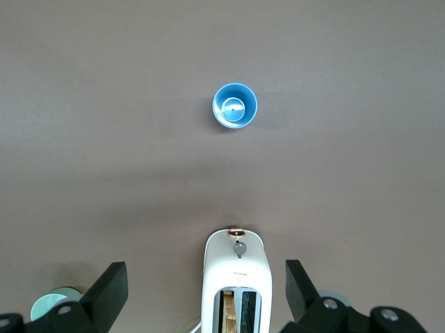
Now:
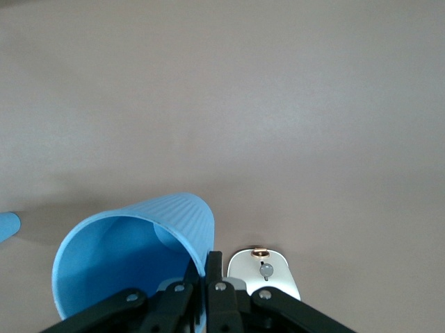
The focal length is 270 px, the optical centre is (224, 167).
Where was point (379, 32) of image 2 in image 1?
[359, 18]
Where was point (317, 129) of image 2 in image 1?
[295, 114]
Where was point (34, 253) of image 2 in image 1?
[11, 232]
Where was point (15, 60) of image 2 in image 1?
out of view
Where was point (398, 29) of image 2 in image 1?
[376, 16]
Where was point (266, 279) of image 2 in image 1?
[240, 256]
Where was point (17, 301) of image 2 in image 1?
out of view
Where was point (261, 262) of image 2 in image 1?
[237, 241]
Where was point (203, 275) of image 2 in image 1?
on the gripper
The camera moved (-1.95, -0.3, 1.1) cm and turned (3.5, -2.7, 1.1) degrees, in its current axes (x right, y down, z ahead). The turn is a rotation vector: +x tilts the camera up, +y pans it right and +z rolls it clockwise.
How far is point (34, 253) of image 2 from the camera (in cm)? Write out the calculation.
Match in image 1: (11, 232)
Lens distortion: small
Corrected for the turn = (11, 232) rotated by (-3.5, 2.7, -1.1) degrees = (29, 251)
Disparity in x = 29 - 34 = -5 px, too small to triangulate
Depth ≈ 64.7 cm
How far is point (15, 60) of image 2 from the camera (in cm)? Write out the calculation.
Match in image 1: out of view, so can't triangulate
Depth ≈ 60.2 cm
